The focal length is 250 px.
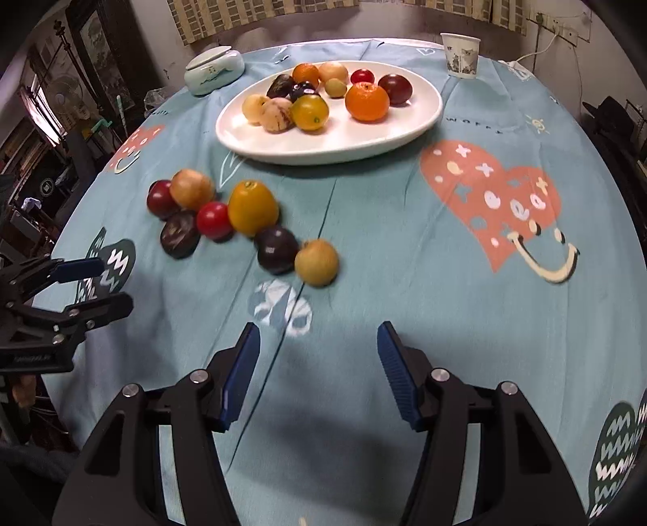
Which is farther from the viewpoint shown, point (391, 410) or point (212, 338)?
point (212, 338)

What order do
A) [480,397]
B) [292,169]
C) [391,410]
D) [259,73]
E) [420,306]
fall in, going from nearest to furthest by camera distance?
[480,397] → [391,410] → [420,306] → [292,169] → [259,73]

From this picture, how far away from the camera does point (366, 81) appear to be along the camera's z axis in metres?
0.252

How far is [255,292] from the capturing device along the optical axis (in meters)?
0.164

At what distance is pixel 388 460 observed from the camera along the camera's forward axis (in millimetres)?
102

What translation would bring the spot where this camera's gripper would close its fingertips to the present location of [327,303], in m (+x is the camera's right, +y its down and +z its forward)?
(0.003, -0.012, 0.024)

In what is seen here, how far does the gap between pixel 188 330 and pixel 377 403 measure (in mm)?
134

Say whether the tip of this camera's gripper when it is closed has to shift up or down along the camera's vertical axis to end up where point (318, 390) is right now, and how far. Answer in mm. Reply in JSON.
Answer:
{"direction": "down", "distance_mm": 35}

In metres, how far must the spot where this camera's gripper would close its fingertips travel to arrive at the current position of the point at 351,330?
0.022

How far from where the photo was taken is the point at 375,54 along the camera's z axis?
1.152 ft

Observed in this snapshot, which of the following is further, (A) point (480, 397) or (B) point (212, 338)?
(B) point (212, 338)

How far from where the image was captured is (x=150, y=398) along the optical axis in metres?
0.064

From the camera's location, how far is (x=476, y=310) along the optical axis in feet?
0.434

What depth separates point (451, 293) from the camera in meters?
0.141

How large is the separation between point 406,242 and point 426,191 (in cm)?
5.1

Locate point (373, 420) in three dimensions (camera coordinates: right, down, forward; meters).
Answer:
(0.029, 0.086, 0.115)

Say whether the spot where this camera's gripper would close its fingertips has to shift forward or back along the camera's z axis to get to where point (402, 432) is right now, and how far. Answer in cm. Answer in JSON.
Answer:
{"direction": "back", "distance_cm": 2.1}

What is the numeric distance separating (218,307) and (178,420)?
4.53 inches

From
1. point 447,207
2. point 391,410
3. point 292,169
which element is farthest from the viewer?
point 292,169

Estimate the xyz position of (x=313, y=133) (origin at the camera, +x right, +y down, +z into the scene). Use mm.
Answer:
(-7, -132, 228)

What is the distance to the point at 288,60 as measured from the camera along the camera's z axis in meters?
0.389

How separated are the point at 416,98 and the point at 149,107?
4.131 feet

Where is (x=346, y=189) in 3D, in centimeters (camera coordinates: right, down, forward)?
(2.0, -5.8, 18.8)

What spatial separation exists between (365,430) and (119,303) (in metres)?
0.170

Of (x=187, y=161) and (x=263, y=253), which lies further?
(x=187, y=161)

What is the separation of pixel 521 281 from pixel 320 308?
143 millimetres

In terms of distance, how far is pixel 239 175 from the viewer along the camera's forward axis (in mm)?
219
